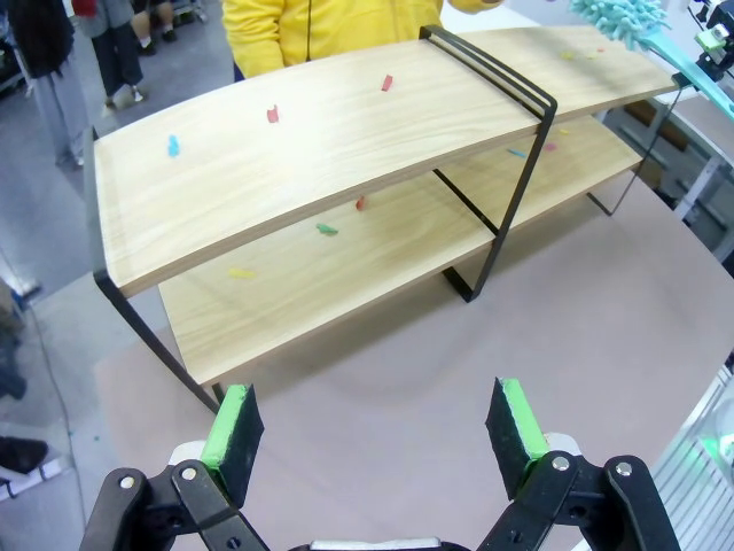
Which one is less deep in the scene, the shelves @ [345, 127] or point [85, 440]? Tell me briefly.
=> the shelves @ [345, 127]
Which one is less deep in the scene, point [21, 373] or point [56, 85]? Tell me briefly.
=> point [21, 373]
Which one is less deep in the scene, point [193, 146] or point [236, 525]? Tell me briefly.
=> point [236, 525]
Which one is less deep in the scene, point [52, 129] or point [119, 162]? Tell me briefly.
=> point [119, 162]
What is the distance between point [236, 525] and point [193, 146], measured point to point (centimetres)? Tell me briefly.
=> My estimate is 34.3 cm.
How long would a straight line from the shelves @ [345, 127] to point [52, 129] be (centimetres)? Tell me briefly.
=> I'd say 222.5 cm.
